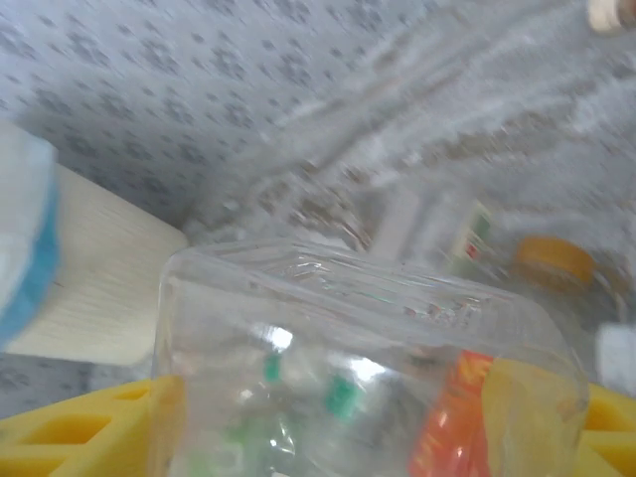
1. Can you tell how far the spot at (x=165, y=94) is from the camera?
54.4cm
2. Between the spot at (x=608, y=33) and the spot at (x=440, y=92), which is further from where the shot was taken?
the spot at (x=440, y=92)
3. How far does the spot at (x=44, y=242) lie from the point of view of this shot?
40.3cm
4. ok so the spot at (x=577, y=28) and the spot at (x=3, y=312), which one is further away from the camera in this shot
the spot at (x=3, y=312)
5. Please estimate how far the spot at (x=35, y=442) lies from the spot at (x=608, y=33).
38.4cm
